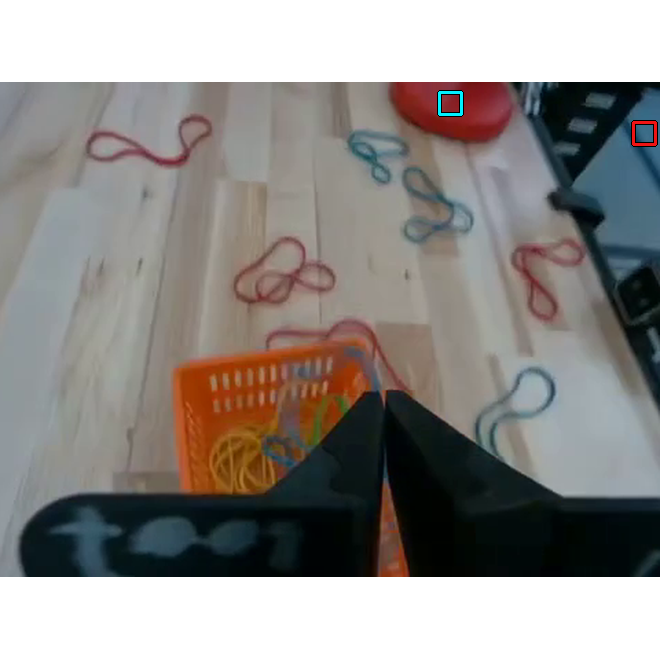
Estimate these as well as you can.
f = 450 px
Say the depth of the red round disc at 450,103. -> 49.9 cm.
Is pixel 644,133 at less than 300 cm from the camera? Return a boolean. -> True
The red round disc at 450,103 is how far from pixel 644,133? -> 234.8 cm.
